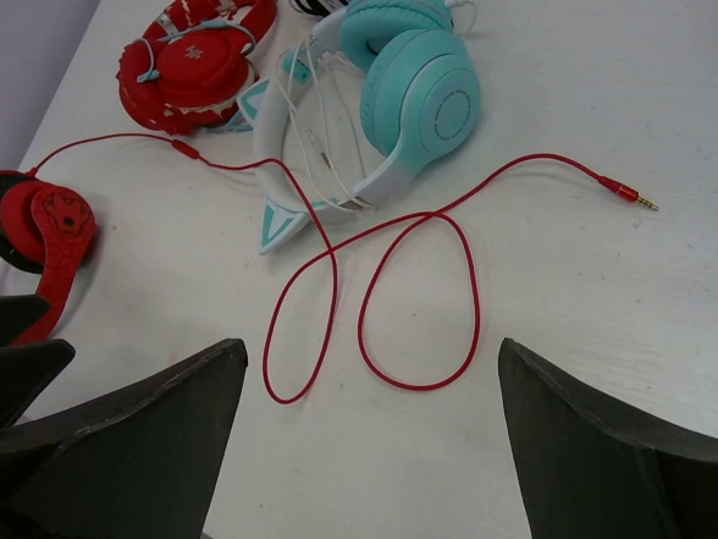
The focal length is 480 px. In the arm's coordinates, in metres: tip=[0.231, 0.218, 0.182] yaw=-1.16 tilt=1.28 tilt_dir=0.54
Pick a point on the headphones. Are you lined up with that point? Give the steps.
Headphones: at (183, 73)
Spot straight below the gripper: (495, 417)
Offset right in the image ≈ -0.242 m
Offset up in the image ≈ 0.306 m
Image right, in the arm's axes = (cos(yaw), sin(yaw)) = (cos(-1.16), sin(-1.16)) = (0.399, -0.917)
Image up, in the arm's axes = (-sin(yaw), cos(yaw)) = (0.917, 0.399)
Move = offset right × image right + offset up × image up = -0.242 × (0.399, -0.917) + 0.306 × (0.917, 0.399) = (0.184, 0.344) m
New position = tip + move = (0.231, 0.218) + (0.184, 0.344) = (0.415, 0.562) m
Distance to move = √(0.184² + 0.344²) = 0.390 m
Lined up (within 0.02 m)? 0.390 ≥ 0.02, so no
